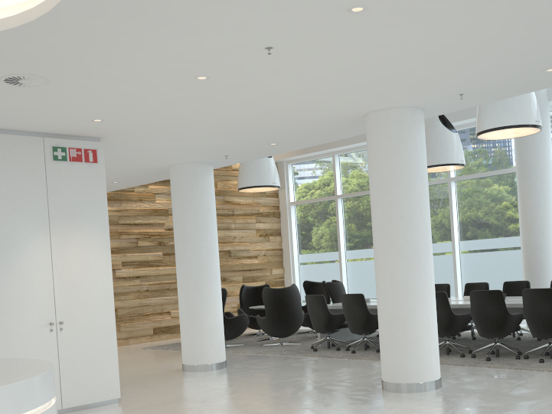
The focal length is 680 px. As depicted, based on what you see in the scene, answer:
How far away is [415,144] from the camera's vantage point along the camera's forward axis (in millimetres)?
7446

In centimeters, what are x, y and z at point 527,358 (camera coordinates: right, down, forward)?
(335, 202, 881)

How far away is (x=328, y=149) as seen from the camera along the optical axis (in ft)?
55.1

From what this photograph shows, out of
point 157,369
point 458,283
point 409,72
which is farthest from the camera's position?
point 458,283

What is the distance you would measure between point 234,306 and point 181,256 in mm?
6910

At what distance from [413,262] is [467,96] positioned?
1824 millimetres

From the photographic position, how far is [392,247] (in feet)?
24.1

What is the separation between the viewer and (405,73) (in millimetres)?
6153

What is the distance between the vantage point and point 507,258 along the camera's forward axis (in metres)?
14.0

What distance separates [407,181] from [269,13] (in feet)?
10.8

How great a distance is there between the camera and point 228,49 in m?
5.25

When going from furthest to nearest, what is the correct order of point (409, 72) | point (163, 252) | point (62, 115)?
1. point (163, 252)
2. point (62, 115)
3. point (409, 72)

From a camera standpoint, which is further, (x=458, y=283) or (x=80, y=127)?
(x=458, y=283)

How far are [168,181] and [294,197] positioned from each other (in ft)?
12.1

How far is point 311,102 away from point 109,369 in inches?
150

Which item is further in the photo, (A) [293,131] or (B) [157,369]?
(B) [157,369]

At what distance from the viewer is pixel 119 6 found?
4.34m

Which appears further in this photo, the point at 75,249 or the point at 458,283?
the point at 458,283

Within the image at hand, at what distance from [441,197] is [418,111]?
316 inches

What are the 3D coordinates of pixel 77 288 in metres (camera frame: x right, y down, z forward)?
(-2.23, 0.92, 7.66)

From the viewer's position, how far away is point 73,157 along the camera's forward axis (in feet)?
25.7

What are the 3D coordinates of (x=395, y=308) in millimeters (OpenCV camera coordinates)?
(1301, 1098, 7288)

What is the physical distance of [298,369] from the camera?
9391 mm
